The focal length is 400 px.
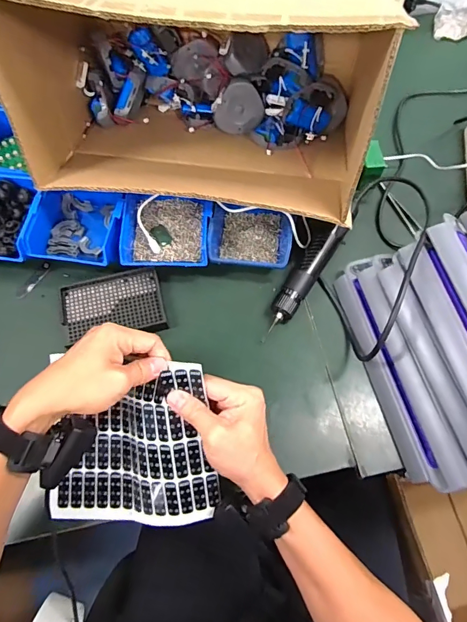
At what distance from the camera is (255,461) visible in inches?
15.36

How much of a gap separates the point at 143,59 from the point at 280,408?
556mm

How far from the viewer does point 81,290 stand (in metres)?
0.563

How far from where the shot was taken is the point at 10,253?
0.569m

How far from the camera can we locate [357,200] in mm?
585

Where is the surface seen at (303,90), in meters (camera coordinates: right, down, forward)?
(0.102, -0.322, 0.591)

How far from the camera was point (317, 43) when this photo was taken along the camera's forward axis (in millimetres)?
593

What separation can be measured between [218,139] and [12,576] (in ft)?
3.360

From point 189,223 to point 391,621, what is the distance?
51.2 cm

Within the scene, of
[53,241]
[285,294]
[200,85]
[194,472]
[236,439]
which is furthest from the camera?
[200,85]

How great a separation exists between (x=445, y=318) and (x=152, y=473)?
1.212 feet

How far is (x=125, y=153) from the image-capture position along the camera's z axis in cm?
59.3

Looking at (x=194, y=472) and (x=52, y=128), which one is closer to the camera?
(x=194, y=472)

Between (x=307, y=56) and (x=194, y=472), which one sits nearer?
(x=194, y=472)

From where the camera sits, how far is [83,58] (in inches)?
23.64

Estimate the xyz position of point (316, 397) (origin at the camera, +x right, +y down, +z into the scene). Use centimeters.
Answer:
(10.6, 11.0, 51.6)

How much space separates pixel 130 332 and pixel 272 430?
216mm

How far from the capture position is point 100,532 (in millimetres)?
1016

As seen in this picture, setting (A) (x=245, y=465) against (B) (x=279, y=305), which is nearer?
(A) (x=245, y=465)

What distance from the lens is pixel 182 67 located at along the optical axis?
0.647 m

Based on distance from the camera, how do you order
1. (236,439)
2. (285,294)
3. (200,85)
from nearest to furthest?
(236,439)
(285,294)
(200,85)

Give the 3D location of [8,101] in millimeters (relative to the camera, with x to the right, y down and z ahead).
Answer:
(-254, -237, 458)

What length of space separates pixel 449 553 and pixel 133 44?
1406 millimetres
